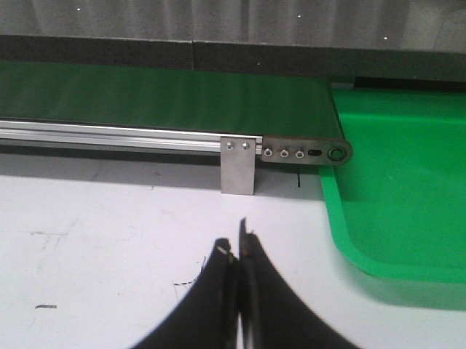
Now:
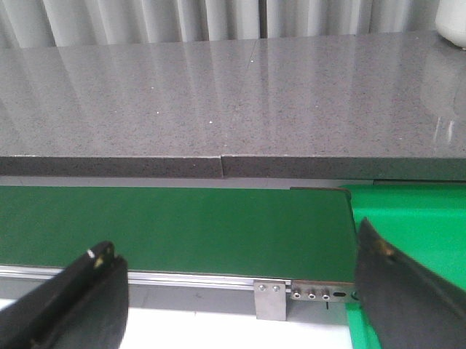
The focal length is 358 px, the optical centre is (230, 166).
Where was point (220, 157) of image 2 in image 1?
[191, 42]
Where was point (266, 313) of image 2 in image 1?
[232, 183]
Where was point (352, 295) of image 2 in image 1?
[329, 155]
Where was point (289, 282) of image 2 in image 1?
[260, 139]
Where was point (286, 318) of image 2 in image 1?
[254, 192]
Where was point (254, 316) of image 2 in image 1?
[218, 191]
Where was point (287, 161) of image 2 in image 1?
[265, 50]
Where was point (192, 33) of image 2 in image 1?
out of view
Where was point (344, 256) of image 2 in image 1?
[322, 121]
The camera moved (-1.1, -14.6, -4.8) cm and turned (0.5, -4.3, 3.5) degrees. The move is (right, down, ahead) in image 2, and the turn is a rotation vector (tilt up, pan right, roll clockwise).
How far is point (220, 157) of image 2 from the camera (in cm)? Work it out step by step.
Same point in image 1: (191, 42)
Lens distortion: small
Corrected for the turn = (191, 42) rotated by (-0.5, 4.3, -3.5) degrees = (211, 48)
Shift in y = 48 - 157 = -109 px
Pixels from centre = 48 - 166 = -118 px
Depth = (focal length · move down - pixels from centre · move ahead) / shift = (358 · (-14.6) - (-118) · (-4.8)) / (-109) = (-5226.8 - 566.4) / (-109) = -5793.2 / (-109) = 53.1 cm
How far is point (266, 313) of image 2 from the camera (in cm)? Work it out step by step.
Same point in image 1: (232, 183)
Lens distortion: small
Corrected for the turn = (232, 183) rotated by (-0.5, 4.3, -3.5) degrees = (260, 185)
Shift in y = 185 - 313 = -128 px
Pixels from centre = 185 - 166 = 19 px
Depth = (focal length · move down - pixels from centre · move ahead) / shift = (358 · (-14.6) - 19 · (-4.8)) / (-128) = (-5226.8 - (-91.2)) / (-128) = -5135.6 / (-128) = 40.1 cm
